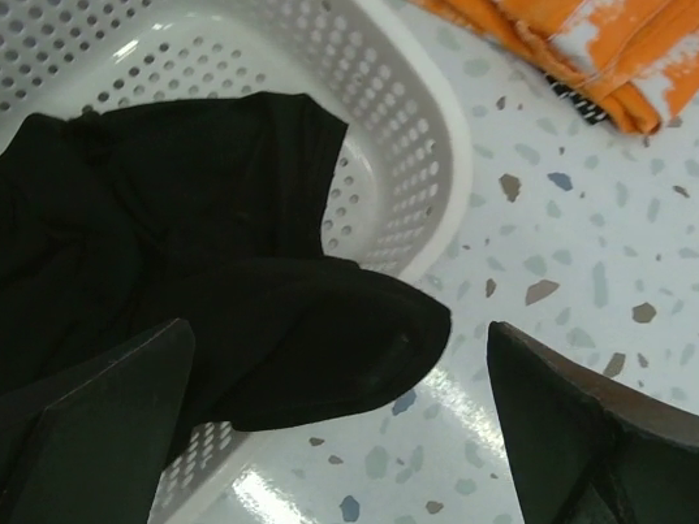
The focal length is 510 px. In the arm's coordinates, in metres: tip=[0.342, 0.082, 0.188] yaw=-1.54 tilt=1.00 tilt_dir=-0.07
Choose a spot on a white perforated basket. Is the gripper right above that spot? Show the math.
White perforated basket: pixel (64, 24)
Spot straight below the gripper: (319, 329)
Offset right in the picture ≈ -0.134 m
Offset up in the picture ≈ 0.159 m
Picture right, in the arm's axes = (cos(yaw), sin(yaw)) = (cos(-1.54), sin(-1.54)) = (0.031, -1.000)
Picture up, in the arm's axes = (-sin(yaw), cos(yaw)) = (1.000, 0.031)
Move = offset right × picture right + offset up × picture up = -0.134 × (0.031, -1.000) + 0.159 × (1.000, 0.031) = (0.155, 0.139) m
Target = tip + move = (0.342, 0.082) + (0.155, 0.139) = (0.497, 0.221) m
Length of the move = √(0.155² + 0.139²) = 0.208 m
Lined up (within 0.02 m)? 0.208 ≥ 0.02, so no
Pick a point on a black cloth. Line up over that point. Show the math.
Black cloth: pixel (116, 224)
Spot straight below the gripper: (319, 329)
Offset right in the picture ≈ -0.098 m
Offset up in the picture ≈ 0.051 m
Picture right, in the arm's axes = (cos(yaw), sin(yaw)) = (cos(-1.54), sin(-1.54)) = (0.031, -1.000)
Picture up, in the arm's axes = (-sin(yaw), cos(yaw)) = (1.000, 0.031)
Move = offset right × picture right + offset up × picture up = -0.098 × (0.031, -1.000) + 0.051 × (1.000, 0.031) = (0.048, 0.100) m
Target = tip + move = (0.342, 0.082) + (0.048, 0.100) = (0.390, 0.182) m
Length of the move = √(0.048² + 0.100²) = 0.111 m
Lined up before moving (within 0.02 m)? 0.111 ≥ 0.02, so no
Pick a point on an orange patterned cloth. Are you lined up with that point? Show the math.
Orange patterned cloth: pixel (631, 16)
Spot straight below the gripper: (319, 329)
Offset right in the picture ≈ 0.202 m
Offset up in the picture ≈ 0.198 m
Picture right, in the arm's axes = (cos(yaw), sin(yaw)) = (cos(-1.54), sin(-1.54)) = (0.031, -1.000)
Picture up, in the arm's axes = (-sin(yaw), cos(yaw)) = (1.000, 0.031)
Move = offset right × picture right + offset up × picture up = 0.202 × (0.031, -1.000) + 0.198 × (1.000, 0.031) = (0.204, -0.196) m
Target = tip + move = (0.342, 0.082) + (0.204, -0.196) = (0.546, -0.114) m
Length of the move = √(0.204² + (-0.196)²) = 0.283 m
Lined up (within 0.02 m)? 0.283 ≥ 0.02, so no
